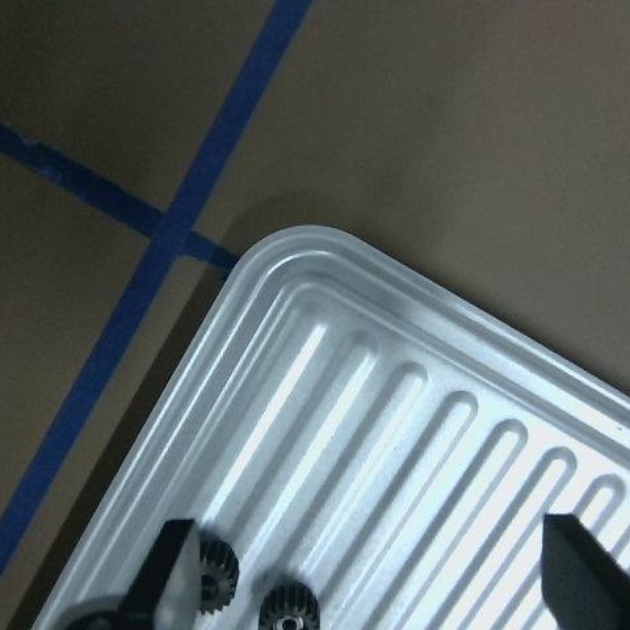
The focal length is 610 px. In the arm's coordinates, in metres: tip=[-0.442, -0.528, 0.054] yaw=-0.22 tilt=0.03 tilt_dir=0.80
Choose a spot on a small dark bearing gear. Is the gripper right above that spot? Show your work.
Small dark bearing gear: at (290, 607)
Going straight down, the gripper lands at: (353, 466)
Error right in the image ≈ -0.023 m
Error up in the image ≈ -0.046 m
Image right, in the arm's axes = (cos(yaw), sin(yaw)) = (cos(-0.22), sin(-0.22)) = (0.976, -0.218)
Image up, in the arm's axes = (-sin(yaw), cos(yaw)) = (0.218, 0.976)
Move = error right * image right + error up * image up = -0.023 * (0.976, -0.218) + (-0.046) * (0.218, 0.976) = (-0.032, -0.040) m
Goal = tip + move = (-0.442, -0.528) + (-0.032, -0.040) = (-0.474, -0.568) m
Distance to move = sqrt((-0.032)^2 + (-0.040)^2) = 0.051 m
Lined up (within 0.02 m)? 0.051 >= 0.02, so no
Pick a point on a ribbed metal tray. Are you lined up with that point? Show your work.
Ribbed metal tray: at (378, 442)
Going straight down, the gripper lands at: (353, 466)
Error right in the image ≈ 0.008 m
Error up in the image ≈ 0.008 m
Image right, in the arm's axes = (cos(yaw), sin(yaw)) = (cos(-0.22), sin(-0.22)) = (0.976, -0.218)
Image up, in the arm's axes = (-sin(yaw), cos(yaw)) = (0.218, 0.976)
Move = error right * image right + error up * image up = 0.008 * (0.976, -0.218) + 0.008 * (0.218, 0.976) = (0.010, 0.006) m
Goal = tip + move = (-0.442, -0.528) + (0.010, 0.006) = (-0.432, -0.522) m
Distance to move = sqrt(0.010^2 + 0.006^2) = 0.012 m
Lined up (within 0.02 m)? 0.012 < 0.02, so yes
